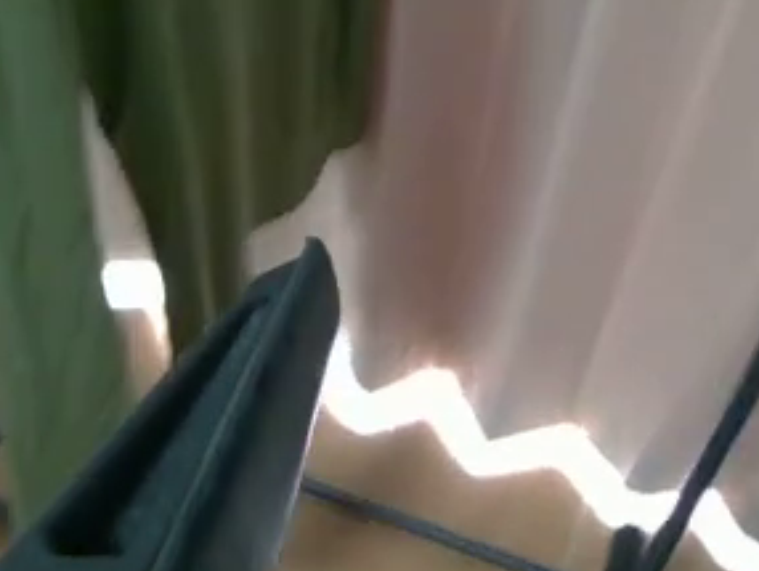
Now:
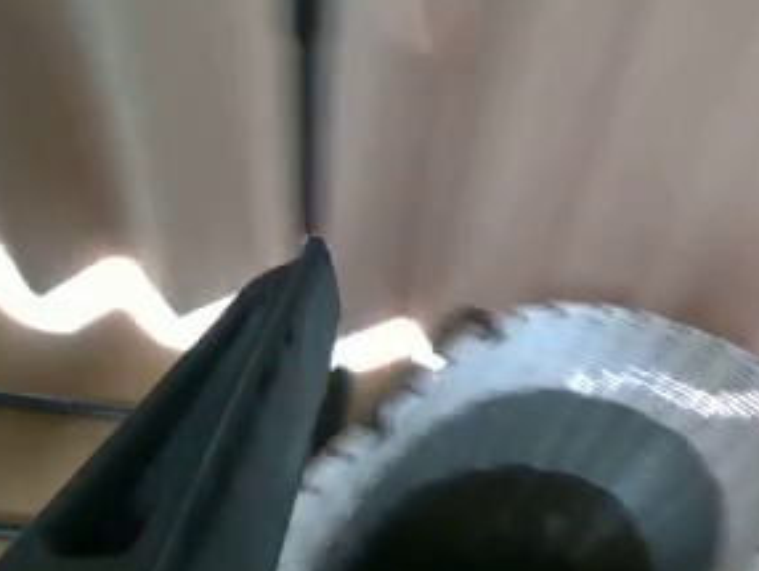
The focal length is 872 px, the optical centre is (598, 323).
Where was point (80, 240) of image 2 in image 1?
[418, 343]
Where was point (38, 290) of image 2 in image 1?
[368, 384]
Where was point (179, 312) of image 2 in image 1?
[488, 435]
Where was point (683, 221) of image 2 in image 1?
out of view
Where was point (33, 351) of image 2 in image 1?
[344, 448]
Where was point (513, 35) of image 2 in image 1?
out of view
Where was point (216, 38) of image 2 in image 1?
[662, 149]
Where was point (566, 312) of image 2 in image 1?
out of view
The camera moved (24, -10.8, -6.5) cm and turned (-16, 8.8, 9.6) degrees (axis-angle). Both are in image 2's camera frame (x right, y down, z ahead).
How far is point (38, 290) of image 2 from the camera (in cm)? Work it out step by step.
In image 1: (368, 384)
Lens distortion: small
With the camera's turn undone = (368, 384) rotated by (16, -8.8, -9.6) degrees = (206, 188)
Parallax in x = 206 - 38 = 168 px
Pixels from centre = 206 - 598 = -392 px
Depth = (focal length · move right - pixels from centre · move ahead) / parallax = (872 · 24 - (-392) · (-6.5)) / 168 = (20928 - 2548) / 168 = 18380 / 168 = 109.4 cm
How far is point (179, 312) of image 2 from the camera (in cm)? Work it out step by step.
In image 1: (488, 435)
Lens distortion: small
With the camera's turn undone = (488, 435) rotated by (16, -8.8, -9.6) degrees = (348, 219)
Parallax in x = 348 - 179 = 169 px
Pixels from centre = 348 - 598 = -250 px
Depth = (focal length · move right - pixels from centre · move ahead) / parallax = (872 · 24 - (-250) · (-6.5)) / 169 = (20928 - 1625) / 169 = 19303 / 169 = 114.2 cm
